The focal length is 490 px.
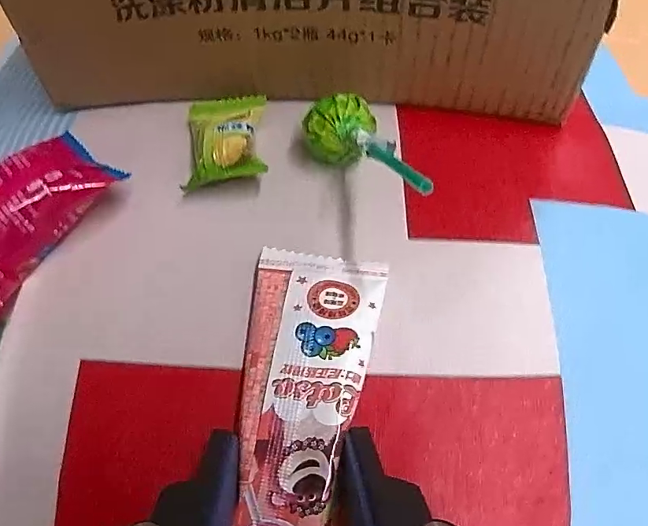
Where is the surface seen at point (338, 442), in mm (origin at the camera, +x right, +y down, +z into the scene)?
(4, 46, 120)

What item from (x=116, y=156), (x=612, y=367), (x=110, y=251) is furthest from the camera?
(x=116, y=156)

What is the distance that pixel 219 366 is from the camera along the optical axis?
138 millimetres

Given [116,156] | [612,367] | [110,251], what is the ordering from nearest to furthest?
[612,367] < [110,251] < [116,156]

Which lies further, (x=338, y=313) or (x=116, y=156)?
(x=116, y=156)

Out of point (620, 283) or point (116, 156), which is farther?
point (116, 156)

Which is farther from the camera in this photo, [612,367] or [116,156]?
[116,156]

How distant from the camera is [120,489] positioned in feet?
0.389

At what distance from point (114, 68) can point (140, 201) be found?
2.49 inches

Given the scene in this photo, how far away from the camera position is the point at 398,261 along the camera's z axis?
0.156 metres

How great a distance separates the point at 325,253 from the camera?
0.516 feet

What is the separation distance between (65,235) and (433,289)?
5.26 inches

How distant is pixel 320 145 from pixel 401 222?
38 mm

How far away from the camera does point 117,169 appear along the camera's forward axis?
0.181 meters

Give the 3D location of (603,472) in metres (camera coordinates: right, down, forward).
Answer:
(0.085, 0.059, 0.117)

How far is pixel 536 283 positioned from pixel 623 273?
0.038m

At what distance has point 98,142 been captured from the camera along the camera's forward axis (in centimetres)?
19.0

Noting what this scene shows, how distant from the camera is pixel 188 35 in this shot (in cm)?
16.5

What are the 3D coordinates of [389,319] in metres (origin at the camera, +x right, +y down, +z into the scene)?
(0.020, 0.017, 0.145)

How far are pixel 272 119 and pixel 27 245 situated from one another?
4.15 inches

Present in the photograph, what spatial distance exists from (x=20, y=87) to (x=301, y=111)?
0.168 meters

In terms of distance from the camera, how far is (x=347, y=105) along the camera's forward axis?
0.531 ft

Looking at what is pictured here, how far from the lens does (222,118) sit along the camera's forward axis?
7.00 inches
